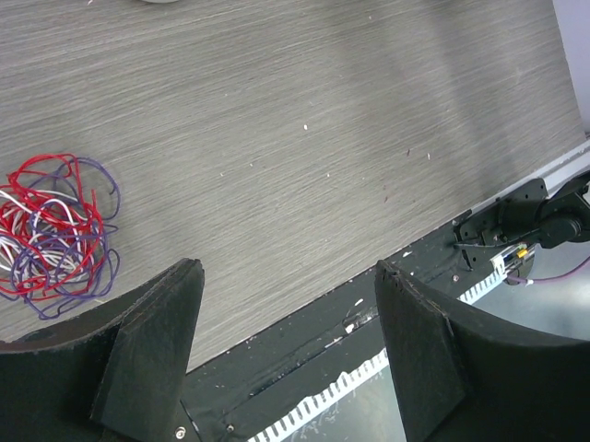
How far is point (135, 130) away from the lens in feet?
1.15

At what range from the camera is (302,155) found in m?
0.42

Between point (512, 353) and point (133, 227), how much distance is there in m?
0.35

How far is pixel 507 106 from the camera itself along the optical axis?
55.4 centimetres

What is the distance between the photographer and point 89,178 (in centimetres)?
33.4

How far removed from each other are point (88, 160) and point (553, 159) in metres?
0.68

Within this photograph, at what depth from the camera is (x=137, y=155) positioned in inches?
13.79

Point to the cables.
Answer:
[54,235]

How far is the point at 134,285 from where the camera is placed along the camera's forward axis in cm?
35.0

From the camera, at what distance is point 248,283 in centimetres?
39.5

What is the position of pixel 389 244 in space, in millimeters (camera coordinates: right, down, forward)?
(121, 28, 468)

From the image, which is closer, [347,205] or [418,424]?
[418,424]

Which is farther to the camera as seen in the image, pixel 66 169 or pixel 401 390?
pixel 66 169

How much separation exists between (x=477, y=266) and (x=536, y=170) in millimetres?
204

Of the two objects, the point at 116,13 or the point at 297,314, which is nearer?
the point at 116,13

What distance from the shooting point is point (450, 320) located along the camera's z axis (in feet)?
0.27

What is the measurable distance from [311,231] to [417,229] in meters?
0.16

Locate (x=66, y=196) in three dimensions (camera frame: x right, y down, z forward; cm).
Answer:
(-20.7, -2.4, 32.4)
